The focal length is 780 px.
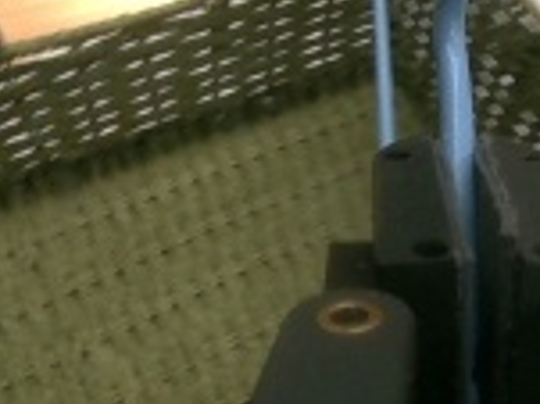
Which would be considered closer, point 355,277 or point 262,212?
point 355,277

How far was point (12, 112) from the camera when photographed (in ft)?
1.101

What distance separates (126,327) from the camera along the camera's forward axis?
32.1cm

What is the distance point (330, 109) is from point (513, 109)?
10.6 cm

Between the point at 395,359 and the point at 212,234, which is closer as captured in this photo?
the point at 395,359

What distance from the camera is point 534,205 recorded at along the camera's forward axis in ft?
0.310

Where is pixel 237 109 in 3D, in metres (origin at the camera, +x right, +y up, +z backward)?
(-0.013, 0.043, -0.382)

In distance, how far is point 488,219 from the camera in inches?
3.88

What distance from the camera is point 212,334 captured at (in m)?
0.318

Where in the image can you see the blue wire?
(463,116)

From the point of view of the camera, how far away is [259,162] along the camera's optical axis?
1.196 feet

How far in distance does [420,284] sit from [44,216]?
284 mm

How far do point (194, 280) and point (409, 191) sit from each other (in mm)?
236

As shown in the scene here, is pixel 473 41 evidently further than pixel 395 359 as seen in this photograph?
Yes

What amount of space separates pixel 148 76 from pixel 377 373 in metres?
0.293

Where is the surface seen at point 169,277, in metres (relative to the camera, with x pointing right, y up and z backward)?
(-0.040, -0.032, -0.333)

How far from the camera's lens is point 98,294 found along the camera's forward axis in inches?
12.98

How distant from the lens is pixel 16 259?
34.0cm
